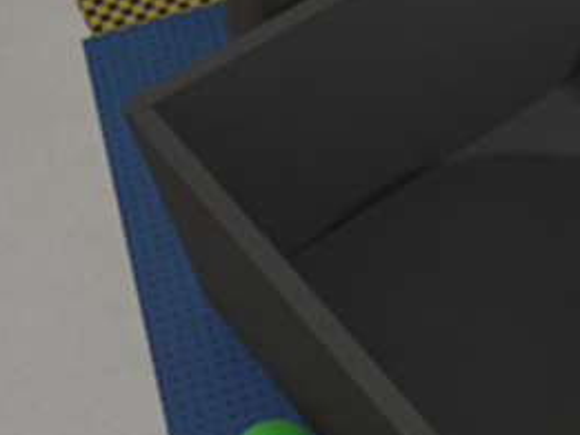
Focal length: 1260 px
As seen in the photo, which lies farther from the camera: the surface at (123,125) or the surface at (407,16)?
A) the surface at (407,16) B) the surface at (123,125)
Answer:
B)
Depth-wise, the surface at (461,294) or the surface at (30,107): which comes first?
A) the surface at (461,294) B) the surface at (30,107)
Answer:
A)
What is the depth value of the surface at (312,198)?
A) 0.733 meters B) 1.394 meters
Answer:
A)
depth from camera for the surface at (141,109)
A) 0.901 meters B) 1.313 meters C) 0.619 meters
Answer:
C)
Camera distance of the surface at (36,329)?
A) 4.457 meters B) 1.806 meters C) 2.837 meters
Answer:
B)
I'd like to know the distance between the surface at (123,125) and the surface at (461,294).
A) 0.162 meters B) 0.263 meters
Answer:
B)
